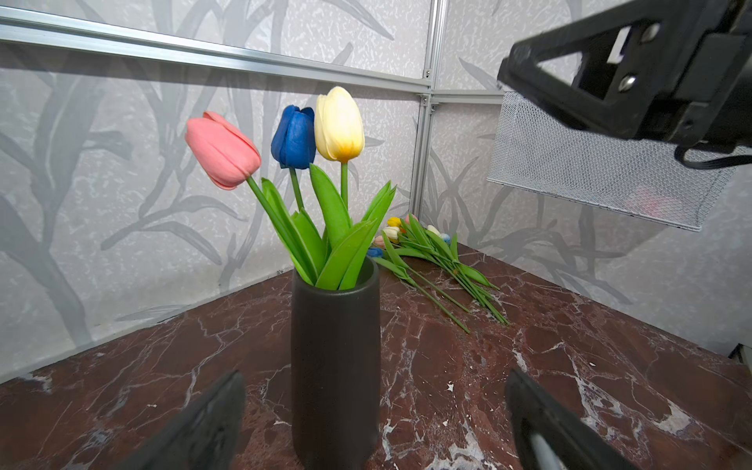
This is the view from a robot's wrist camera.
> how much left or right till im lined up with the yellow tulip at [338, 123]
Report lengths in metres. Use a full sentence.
The arm's lateral step to align the jaws with the yellow tulip at [338, 123] is 0.022 metres to the left.
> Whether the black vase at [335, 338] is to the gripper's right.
No
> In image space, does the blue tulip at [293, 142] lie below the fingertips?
No.
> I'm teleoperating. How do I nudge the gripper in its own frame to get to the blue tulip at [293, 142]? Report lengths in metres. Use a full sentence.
The gripper should go 0.057 metres to the left, 0.057 metres up and 0.140 metres forward.
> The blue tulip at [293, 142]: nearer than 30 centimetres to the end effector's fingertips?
Yes
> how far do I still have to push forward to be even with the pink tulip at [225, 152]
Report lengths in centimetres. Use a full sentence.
In the pointing direction, the distance still to close between the jaws and the pink tulip at [225, 152] is 11.5 centimetres.
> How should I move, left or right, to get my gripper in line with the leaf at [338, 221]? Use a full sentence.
In the photo, the leaf at [338, 221] is found to the left of the gripper.
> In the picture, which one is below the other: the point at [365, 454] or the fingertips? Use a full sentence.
The point at [365, 454] appears below the fingertips in the picture.
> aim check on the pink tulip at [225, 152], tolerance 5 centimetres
No
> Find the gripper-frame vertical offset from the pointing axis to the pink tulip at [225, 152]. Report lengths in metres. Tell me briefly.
Move the gripper 0.055 metres up.
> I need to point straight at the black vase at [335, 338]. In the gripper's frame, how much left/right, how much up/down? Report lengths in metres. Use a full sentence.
The gripper should go 0.029 metres to the left and 0.074 metres down.
